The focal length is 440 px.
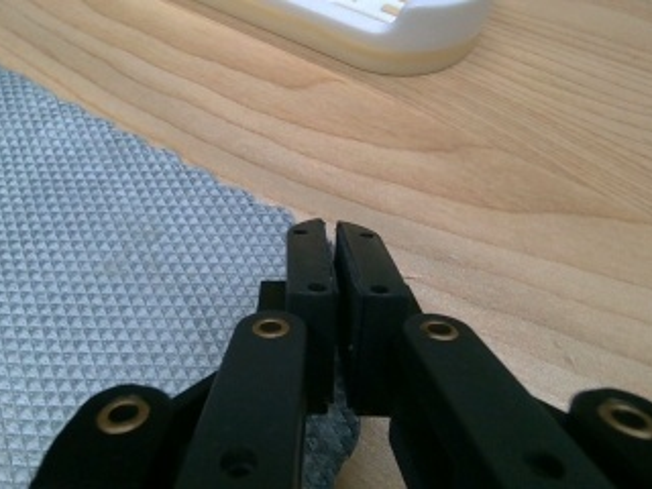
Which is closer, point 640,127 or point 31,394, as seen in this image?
point 31,394

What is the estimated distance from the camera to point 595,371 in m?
0.108

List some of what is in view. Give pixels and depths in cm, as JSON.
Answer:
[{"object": "cloth", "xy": [15, 284], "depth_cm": 9.4}]

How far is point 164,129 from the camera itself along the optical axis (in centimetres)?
13.6

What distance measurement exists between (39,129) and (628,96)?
195 millimetres

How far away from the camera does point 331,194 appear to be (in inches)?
5.04

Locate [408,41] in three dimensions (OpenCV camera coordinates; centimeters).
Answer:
(2.6, -6.5, 14.4)

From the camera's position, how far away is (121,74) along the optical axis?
148mm

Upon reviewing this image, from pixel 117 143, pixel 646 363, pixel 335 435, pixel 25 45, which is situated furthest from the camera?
pixel 25 45

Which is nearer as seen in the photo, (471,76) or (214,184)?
(214,184)

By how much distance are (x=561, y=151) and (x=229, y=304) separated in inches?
4.49

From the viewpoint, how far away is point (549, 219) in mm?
129

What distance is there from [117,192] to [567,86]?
0.151 meters

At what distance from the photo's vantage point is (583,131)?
0.148m

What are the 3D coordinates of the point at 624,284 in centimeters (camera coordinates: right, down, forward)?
(7.7, 1.0, 12.0)

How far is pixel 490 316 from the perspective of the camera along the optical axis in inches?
4.44

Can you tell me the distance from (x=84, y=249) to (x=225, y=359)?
0.057m

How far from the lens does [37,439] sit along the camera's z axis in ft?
0.242
